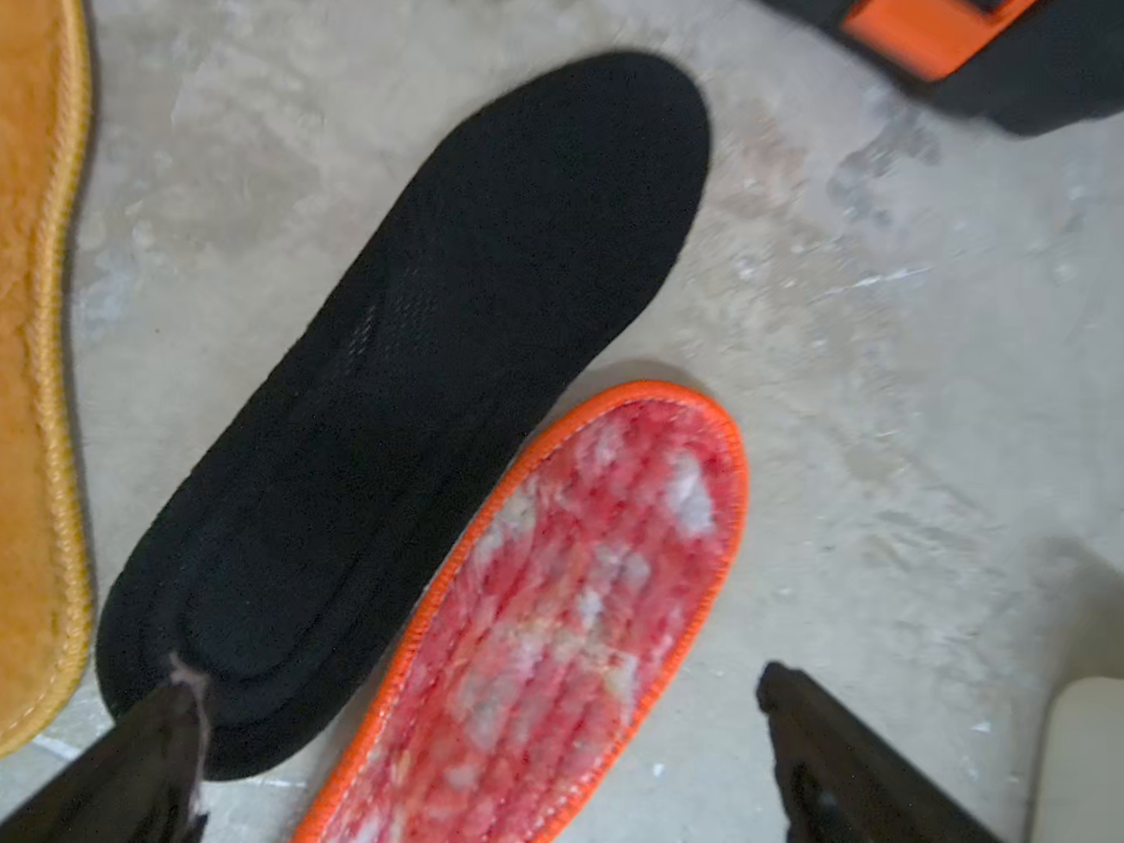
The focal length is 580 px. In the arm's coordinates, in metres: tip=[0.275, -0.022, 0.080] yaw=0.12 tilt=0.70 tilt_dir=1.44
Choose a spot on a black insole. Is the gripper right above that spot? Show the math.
Black insole: at (521, 253)
Going straight down, the gripper lands at: (449, 635)
Gap right in the image ≈ 0.021 m
Gap up in the image ≈ 0.102 m
Image right, in the arm's axes = (cos(yaw), sin(yaw)) = (cos(0.12), sin(0.12)) = (0.993, 0.120)
Image up, in the arm's axes = (-sin(yaw), cos(yaw)) = (-0.120, 0.993)
Move = gap right × image right + gap up × image up = 0.021 × (0.993, 0.120) + 0.102 × (-0.120, 0.993) = (0.009, 0.104) m
Target = tip + move = (0.275, -0.022) + (0.009, 0.104) = (0.284, 0.082) m
Distance to move = √(0.009² + 0.104²) = 0.104 m
Lined up (within 0.02 m)? 0.104 ≥ 0.02, so no
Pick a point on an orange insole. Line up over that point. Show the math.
Orange insole: at (561, 615)
Going straight down, the gripper lands at: (449, 635)
Gap right in the image ≈ 0.033 m
Gap up in the image ≈ 0.003 m
Image right, in the arm's axes = (cos(yaw), sin(yaw)) = (cos(0.12), sin(0.12)) = (0.993, 0.120)
Image up, in the arm's axes = (-sin(yaw), cos(yaw)) = (-0.120, 0.993)
Move = gap right × image right + gap up × image up = 0.033 × (0.993, 0.120) + 0.003 × (-0.120, 0.993) = (0.032, 0.007) m
Target = tip + move = (0.275, -0.022) + (0.032, 0.007) = (0.307, -0.015) m
Distance to move = √(0.032² + 0.007²) = 0.033 m
Lined up to begin with (within 0.02 m)? 0.033 ≥ 0.02, so no
